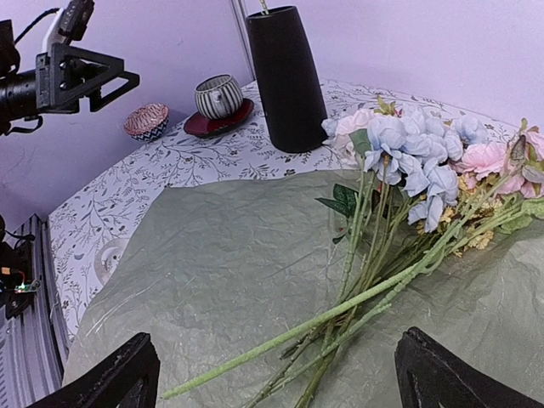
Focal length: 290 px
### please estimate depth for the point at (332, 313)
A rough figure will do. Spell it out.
twenty-one centimetres

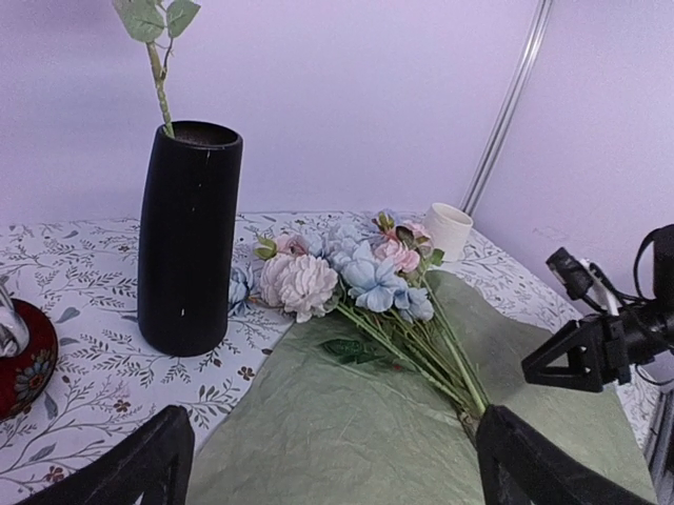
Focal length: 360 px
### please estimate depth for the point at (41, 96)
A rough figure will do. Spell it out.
thirty-three centimetres

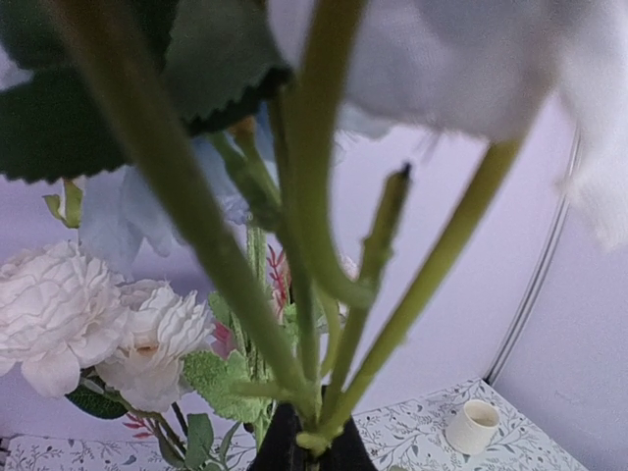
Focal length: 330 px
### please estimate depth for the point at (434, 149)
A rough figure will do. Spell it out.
forty-eight centimetres

